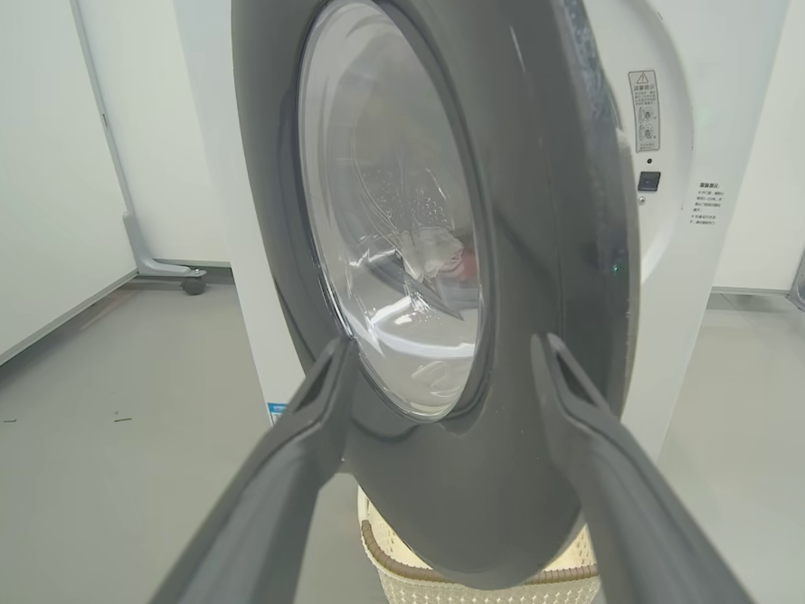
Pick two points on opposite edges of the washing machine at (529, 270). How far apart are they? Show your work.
Real span ~ 53.7 cm
Edges: (235, 270), (713, 270)
Span in pixels = 713 - 235 = 478 px
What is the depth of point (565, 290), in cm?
12.2
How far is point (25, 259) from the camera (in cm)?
88.9
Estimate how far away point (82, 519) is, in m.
0.594
